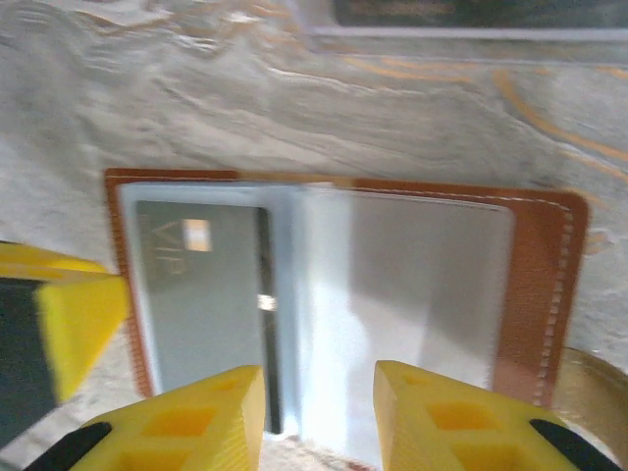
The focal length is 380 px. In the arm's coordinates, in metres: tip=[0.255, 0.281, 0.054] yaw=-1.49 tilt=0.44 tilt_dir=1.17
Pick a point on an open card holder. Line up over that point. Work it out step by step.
Open card holder: pixel (535, 294)
Going straight down, the gripper lands at: (365, 312)
Error right in the image ~ 0.050 m
Error up in the image ~ 0.013 m
Image right, in the arm's axes = (cos(yaw), sin(yaw)) = (cos(-1.49), sin(-1.49)) = (0.081, -0.997)
Image up, in the arm's axes = (-sin(yaw), cos(yaw)) = (0.997, 0.081)
Move = error right * image right + error up * image up = 0.050 * (0.081, -0.997) + 0.013 * (0.997, 0.081) = (0.017, -0.049) m
New position = tip + move = (0.255, 0.281) + (0.017, -0.049) = (0.272, 0.232) m
Length of the move = sqrt(0.017**2 + (-0.049)**2) = 0.052 m
Lined up before moving (within 0.02 m)? 0.052 >= 0.02, so no
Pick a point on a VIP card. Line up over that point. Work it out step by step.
VIP card: pixel (196, 294)
Going straight down, the gripper lands at: (365, 312)
Error right in the image ~ -0.059 m
Error up in the image ~ 0.004 m
Image right, in the arm's axes = (cos(yaw), sin(yaw)) = (cos(-1.49), sin(-1.49)) = (0.081, -0.997)
Image up, in the arm's axes = (-sin(yaw), cos(yaw)) = (0.997, 0.081)
Move = error right * image right + error up * image up = -0.059 * (0.081, -0.997) + 0.004 * (0.997, 0.081) = (-0.001, 0.059) m
New position = tip + move = (0.255, 0.281) + (-0.001, 0.059) = (0.254, 0.340) m
Length of the move = sqrt((-0.001)**2 + 0.059**2) = 0.059 m
Lined up before moving (within 0.02 m)? 0.059 >= 0.02, so no
